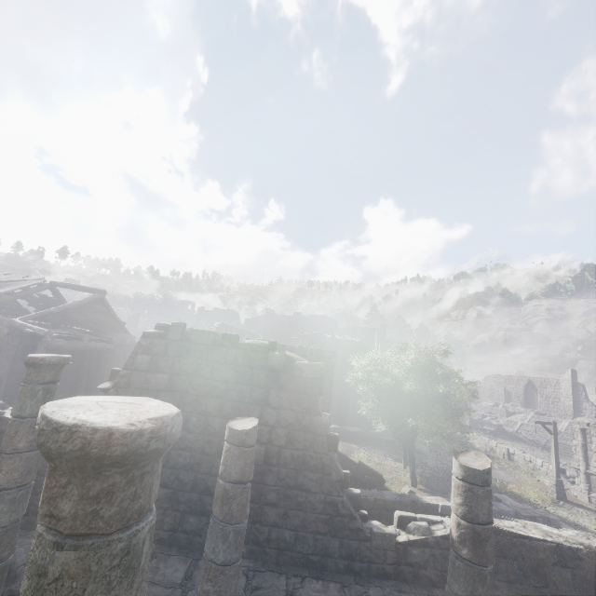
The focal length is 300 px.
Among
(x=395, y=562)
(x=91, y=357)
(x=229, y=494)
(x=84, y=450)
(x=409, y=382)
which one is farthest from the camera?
(x=91, y=357)

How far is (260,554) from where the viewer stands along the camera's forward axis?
655cm

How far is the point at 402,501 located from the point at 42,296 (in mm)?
27804

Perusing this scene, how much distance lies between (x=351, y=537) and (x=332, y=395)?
28.5 m

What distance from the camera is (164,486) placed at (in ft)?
22.4

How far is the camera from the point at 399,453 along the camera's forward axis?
24500 millimetres

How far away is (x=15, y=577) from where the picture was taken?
5305mm

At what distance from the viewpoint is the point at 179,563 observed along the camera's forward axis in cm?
610

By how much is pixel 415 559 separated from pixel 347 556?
1.50 m

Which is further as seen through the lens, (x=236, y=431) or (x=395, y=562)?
(x=395, y=562)

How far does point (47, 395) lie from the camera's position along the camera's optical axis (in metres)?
4.88

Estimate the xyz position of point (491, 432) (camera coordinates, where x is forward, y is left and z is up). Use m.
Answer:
(35.59, -23.08, -16.07)

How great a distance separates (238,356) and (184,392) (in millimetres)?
1554

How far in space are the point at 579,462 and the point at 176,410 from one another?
29.7m

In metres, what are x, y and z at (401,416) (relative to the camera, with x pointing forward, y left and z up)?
(17.67, -6.16, -7.04)

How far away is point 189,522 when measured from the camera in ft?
21.8

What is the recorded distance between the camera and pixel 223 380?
24.1 ft

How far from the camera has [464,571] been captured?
4219mm

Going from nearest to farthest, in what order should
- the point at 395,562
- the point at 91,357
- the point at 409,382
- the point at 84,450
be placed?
the point at 84,450, the point at 395,562, the point at 409,382, the point at 91,357

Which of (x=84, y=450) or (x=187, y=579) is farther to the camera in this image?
(x=187, y=579)

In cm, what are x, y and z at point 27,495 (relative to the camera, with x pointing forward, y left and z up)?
(463, 421, -308)

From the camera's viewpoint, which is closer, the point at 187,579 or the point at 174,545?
the point at 187,579

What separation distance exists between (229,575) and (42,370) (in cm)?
424
